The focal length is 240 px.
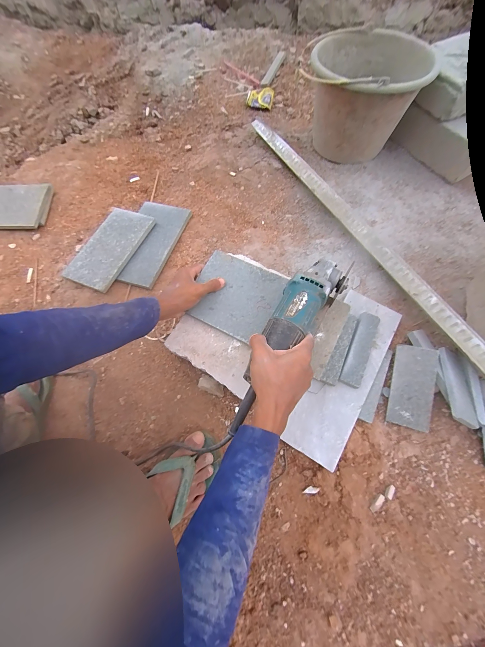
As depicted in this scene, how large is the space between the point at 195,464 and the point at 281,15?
94.34 inches

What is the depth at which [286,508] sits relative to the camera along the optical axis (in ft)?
1.40

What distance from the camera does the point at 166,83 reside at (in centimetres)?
98.8

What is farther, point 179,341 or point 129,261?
point 129,261

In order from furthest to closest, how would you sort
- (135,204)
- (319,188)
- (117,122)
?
(117,122) → (135,204) → (319,188)

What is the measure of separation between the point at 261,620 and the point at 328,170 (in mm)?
980

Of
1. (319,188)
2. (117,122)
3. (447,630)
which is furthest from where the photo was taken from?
(117,122)

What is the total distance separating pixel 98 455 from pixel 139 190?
0.73 m

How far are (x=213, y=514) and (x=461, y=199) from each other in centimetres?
89.4

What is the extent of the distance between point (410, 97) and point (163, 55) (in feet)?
3.79

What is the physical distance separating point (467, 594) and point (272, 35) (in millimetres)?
1833

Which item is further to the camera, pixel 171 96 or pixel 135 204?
pixel 171 96

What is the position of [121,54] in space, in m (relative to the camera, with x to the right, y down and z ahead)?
(-0.628, -1.392, 1.262)

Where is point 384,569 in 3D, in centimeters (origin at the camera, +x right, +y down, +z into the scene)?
(23.1, 39.8, 39.5)

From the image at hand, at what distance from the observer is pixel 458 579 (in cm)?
38.9

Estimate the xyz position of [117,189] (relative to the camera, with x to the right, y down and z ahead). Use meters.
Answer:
(-0.398, -0.425, 0.775)

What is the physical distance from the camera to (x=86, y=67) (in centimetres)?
130.9

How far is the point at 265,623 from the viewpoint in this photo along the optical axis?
14.81 inches

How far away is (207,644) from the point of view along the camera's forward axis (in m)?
0.19

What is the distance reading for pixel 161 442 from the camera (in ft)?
1.57

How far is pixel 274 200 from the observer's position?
67.4 cm

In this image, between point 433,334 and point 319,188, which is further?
point 319,188

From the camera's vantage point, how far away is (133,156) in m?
0.83
